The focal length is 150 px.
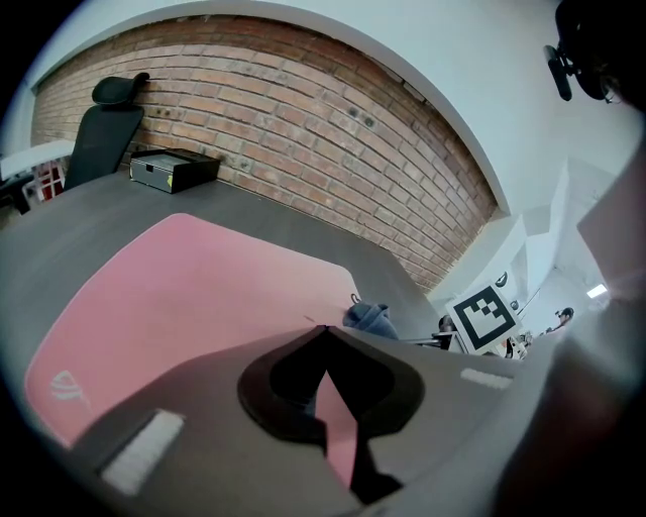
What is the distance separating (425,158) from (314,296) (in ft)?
2.454

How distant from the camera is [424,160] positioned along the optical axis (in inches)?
21.66

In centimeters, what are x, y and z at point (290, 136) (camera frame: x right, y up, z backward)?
(-12.9, 43.3, -46.6)

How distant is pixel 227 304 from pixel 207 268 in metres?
0.074

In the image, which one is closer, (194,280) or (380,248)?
(194,280)

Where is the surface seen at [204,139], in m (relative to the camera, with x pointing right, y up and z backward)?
(-0.469, 0.447, -0.409)

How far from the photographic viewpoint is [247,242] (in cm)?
29.8

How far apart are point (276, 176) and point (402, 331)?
0.646 m

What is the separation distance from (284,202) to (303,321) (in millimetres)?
513

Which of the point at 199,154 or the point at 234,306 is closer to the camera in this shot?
the point at 234,306

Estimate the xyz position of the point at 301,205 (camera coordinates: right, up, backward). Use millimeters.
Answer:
(-101, 207, -612)

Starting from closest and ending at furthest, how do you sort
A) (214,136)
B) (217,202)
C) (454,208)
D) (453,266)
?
(217,202)
(214,136)
(454,208)
(453,266)

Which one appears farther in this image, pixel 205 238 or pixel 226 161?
pixel 226 161

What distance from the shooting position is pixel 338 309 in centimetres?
27.0

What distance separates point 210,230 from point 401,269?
0.699 metres

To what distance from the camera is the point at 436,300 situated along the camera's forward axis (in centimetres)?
98.9

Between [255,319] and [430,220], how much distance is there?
2.938ft

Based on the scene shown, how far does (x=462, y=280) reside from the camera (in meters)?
0.860

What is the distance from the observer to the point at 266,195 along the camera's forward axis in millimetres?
570

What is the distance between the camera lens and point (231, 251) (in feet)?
0.838

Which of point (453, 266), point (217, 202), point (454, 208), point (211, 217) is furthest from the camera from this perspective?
point (453, 266)

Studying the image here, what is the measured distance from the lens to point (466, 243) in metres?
0.851

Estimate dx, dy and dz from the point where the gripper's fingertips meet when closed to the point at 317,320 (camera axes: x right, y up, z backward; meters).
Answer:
(-0.021, -0.050, -0.119)

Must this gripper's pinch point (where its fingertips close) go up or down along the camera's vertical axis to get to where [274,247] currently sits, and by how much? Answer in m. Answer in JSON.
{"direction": "up", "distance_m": 0.069}

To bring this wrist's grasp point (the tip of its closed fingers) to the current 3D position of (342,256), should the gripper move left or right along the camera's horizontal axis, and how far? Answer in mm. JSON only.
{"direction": "right", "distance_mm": 44}

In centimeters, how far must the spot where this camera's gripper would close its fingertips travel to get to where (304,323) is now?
12.1

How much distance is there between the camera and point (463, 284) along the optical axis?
84.4 centimetres
